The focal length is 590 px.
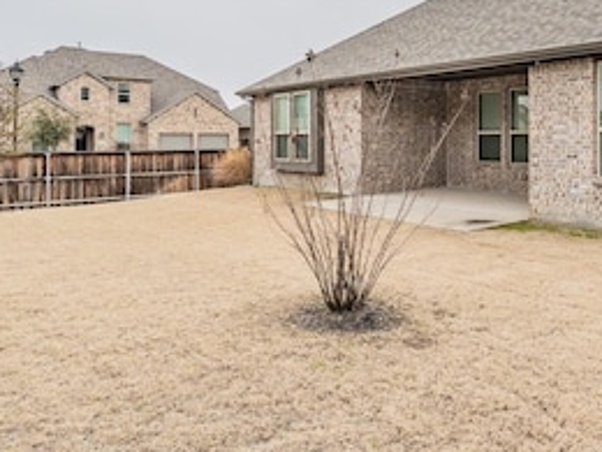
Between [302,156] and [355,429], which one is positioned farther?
[302,156]

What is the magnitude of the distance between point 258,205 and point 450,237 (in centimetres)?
629

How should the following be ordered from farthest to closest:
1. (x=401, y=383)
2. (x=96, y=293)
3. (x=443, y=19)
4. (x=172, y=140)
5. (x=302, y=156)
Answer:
(x=172, y=140), (x=302, y=156), (x=443, y=19), (x=96, y=293), (x=401, y=383)

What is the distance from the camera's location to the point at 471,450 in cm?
280

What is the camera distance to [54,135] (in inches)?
1418

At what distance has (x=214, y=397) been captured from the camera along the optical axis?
145 inches

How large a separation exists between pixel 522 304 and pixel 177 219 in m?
8.74

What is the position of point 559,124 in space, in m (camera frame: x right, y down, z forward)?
(4.19, -1.64, 8.82)

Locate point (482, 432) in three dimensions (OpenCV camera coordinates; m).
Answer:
(0.92, 1.02, 2.96)

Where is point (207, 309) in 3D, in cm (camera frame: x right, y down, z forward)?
(-74, 68, 562)

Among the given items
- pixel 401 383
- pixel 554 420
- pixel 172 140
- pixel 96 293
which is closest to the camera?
pixel 554 420

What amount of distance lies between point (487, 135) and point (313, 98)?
453 cm

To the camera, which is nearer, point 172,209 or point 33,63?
point 172,209

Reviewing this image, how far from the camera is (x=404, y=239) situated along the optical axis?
8.69m

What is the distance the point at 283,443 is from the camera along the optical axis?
121 inches

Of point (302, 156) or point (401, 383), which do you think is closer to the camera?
point (401, 383)

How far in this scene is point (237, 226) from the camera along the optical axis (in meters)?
11.2

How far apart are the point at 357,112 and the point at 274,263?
6941 mm

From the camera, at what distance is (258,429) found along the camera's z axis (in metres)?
3.24

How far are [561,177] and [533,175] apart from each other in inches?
23.3

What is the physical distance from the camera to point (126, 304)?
5.99m

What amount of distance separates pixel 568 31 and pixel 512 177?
462 cm

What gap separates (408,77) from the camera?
40.7ft
